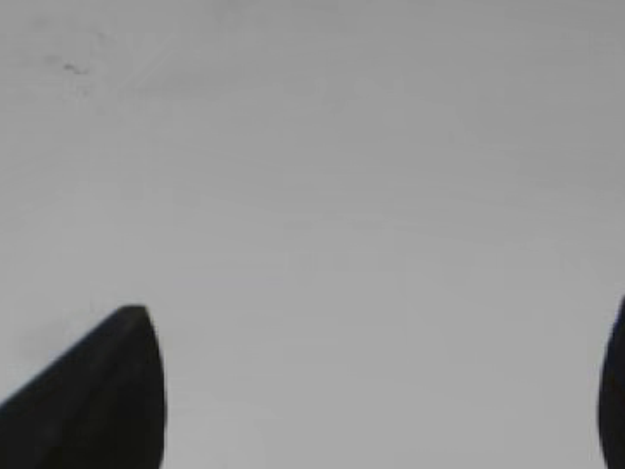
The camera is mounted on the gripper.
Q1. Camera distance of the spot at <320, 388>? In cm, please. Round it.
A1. 34 centimeters

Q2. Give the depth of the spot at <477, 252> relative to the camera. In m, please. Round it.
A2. 0.37 meters

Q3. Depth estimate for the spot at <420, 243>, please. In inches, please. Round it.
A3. 15 inches

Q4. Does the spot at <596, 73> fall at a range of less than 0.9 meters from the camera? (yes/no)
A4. yes

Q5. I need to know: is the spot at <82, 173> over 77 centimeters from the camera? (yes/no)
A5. no

